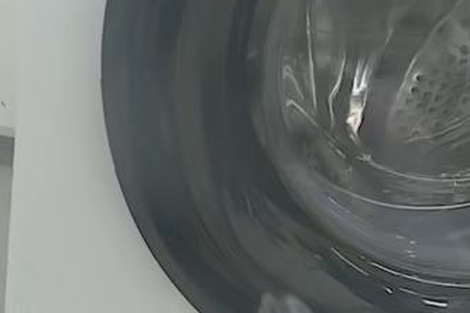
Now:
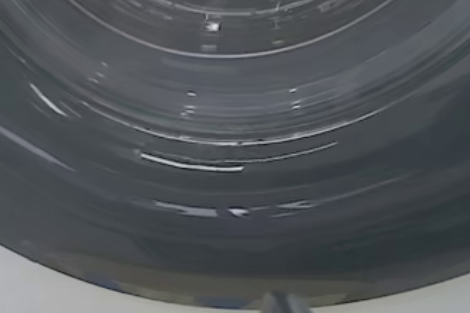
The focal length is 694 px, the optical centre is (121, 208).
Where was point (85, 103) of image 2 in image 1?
[328, 236]
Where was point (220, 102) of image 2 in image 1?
[427, 245]
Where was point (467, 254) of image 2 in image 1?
out of view
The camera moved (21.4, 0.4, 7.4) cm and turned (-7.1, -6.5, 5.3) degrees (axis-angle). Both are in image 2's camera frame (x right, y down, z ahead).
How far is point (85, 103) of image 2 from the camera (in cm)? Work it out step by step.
In image 1: (328, 236)
Lens distortion: small
With the camera's turn undone = (328, 236) rotated by (7.1, 6.5, -5.3) degrees = (416, 125)
Shift in x = 416 - 85 = 331 px
Pixels from centre = 416 - 121 = 295 px
Depth = (focal length · move right - pixels from centre · move ahead) / shift = (694 · 21.4 - 295 · 7.4) / 331 = (14851.6 - 2183) / 331 = 12668.6 / 331 = 38.3 cm
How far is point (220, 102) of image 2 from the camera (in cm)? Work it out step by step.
In image 1: (427, 245)
Lens distortion: small
With the camera's turn undone = (427, 245) rotated by (7.1, 6.5, -5.3) degrees = (526, 124)
Shift in x = 526 - 220 = 306 px
Pixels from centre = 526 - 121 = 405 px
Depth = (focal length · move right - pixels from centre · move ahead) / shift = (694 · 21.4 - 405 · 7.4) / 306 = (14851.6 - 2997) / 306 = 11854.6 / 306 = 38.7 cm
